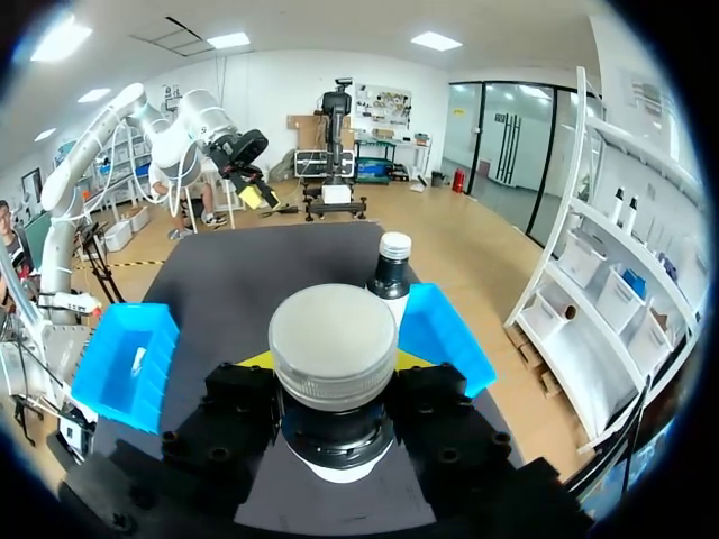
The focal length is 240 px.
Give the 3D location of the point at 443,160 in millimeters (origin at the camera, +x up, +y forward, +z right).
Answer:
(2154, 4384, 2053)

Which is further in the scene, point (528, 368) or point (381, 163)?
point (381, 163)

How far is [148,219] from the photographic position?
2.530 metres

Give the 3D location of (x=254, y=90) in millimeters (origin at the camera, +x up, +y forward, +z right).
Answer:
(2966, 3085, -1573)

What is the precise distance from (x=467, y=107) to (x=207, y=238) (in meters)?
4.699

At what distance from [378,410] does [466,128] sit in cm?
481.8

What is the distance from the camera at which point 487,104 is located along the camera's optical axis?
2.854 meters

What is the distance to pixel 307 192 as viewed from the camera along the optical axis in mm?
2964

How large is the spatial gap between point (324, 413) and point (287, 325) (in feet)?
0.114

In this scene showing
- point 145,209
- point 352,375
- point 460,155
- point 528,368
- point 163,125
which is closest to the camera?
point 352,375

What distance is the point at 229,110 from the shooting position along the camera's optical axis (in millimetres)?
3168

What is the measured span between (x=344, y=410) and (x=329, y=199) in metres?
2.588

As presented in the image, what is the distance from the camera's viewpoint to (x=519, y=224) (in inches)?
110.53

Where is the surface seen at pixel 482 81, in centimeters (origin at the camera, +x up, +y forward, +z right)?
(313.2, 268.5, 236.7)

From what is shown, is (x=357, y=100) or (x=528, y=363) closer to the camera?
(x=528, y=363)

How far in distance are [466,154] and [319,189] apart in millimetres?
2904

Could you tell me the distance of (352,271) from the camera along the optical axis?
1.881ft

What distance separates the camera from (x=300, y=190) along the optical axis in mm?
3418

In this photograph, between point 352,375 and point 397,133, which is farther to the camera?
point 397,133

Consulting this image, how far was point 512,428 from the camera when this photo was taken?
2.444 feet

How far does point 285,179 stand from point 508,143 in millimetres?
3771

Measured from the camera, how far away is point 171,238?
213.3cm

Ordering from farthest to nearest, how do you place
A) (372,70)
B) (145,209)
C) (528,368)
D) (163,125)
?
1. (372,70)
2. (145,209)
3. (528,368)
4. (163,125)
